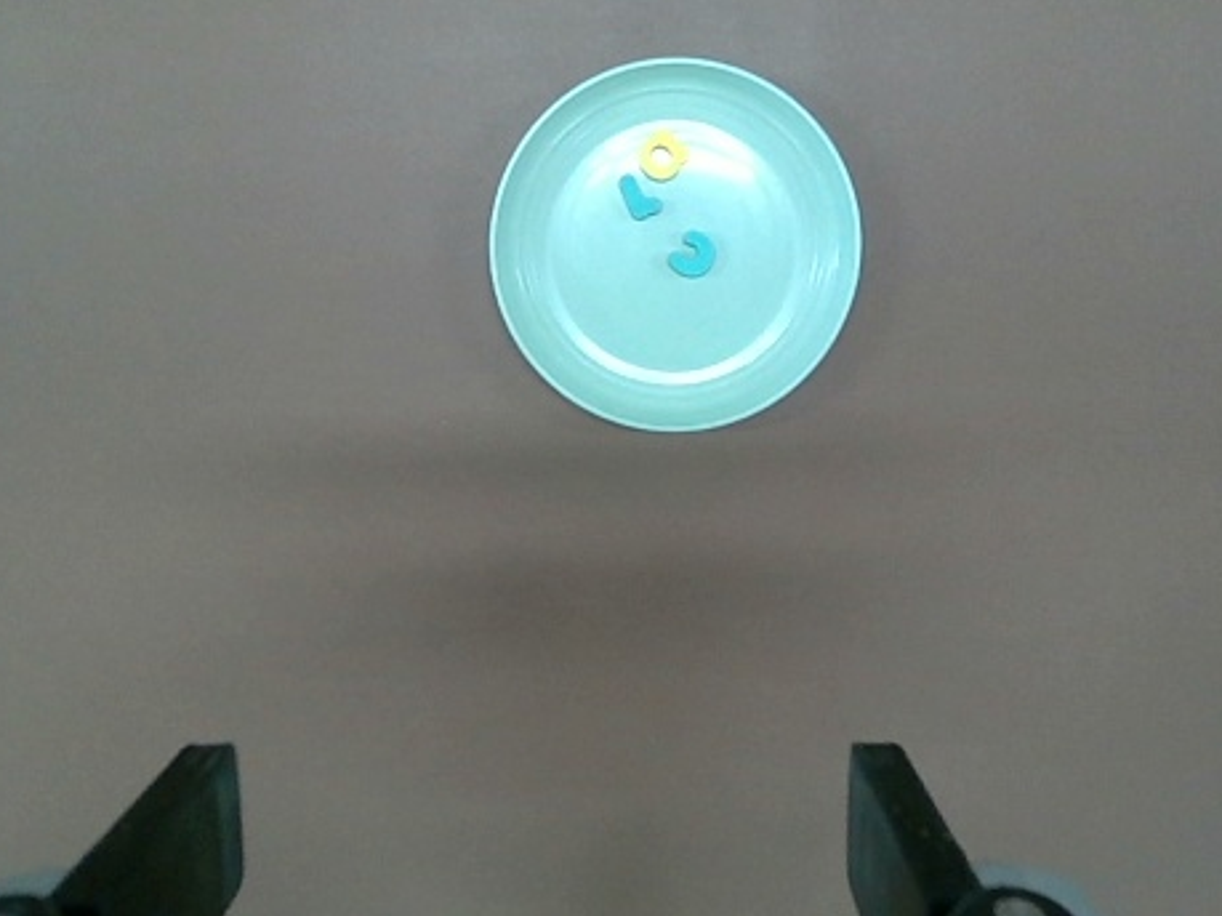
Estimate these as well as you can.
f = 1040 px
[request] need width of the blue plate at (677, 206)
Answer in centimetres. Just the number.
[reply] 19.7
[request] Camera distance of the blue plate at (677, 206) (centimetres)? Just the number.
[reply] 56.1
